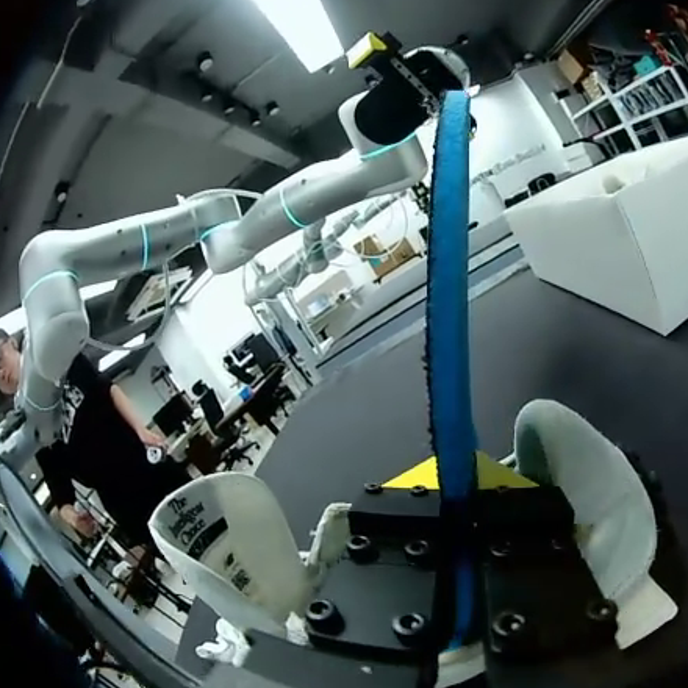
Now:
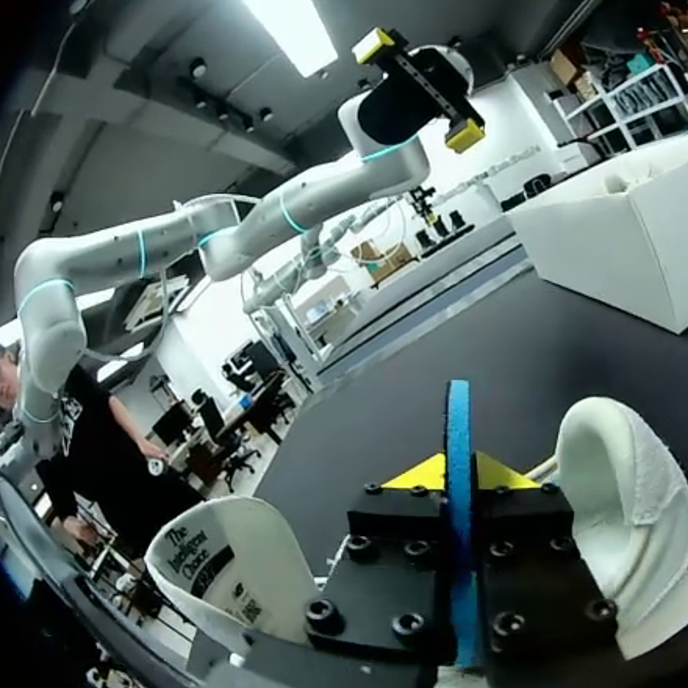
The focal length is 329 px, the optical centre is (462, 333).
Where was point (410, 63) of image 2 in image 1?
[405, 65]
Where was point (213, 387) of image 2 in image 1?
[214, 378]
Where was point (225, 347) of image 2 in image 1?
[227, 339]
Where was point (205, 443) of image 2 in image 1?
[205, 434]
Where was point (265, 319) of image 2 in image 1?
[266, 312]
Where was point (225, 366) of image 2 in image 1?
[227, 358]
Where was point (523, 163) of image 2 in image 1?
[528, 161]
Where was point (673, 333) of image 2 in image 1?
[659, 335]
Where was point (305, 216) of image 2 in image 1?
[305, 212]
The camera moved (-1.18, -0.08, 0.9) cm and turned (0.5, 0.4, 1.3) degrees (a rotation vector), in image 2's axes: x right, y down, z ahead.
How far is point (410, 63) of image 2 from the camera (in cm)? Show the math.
In image 1: (405, 65)
Lens distortion: too large to triangulate
Depth ~ 22.1 cm
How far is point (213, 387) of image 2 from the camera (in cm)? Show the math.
In image 1: (214, 378)
Lens distortion: too large to triangulate
Depth ~ 450.6 cm
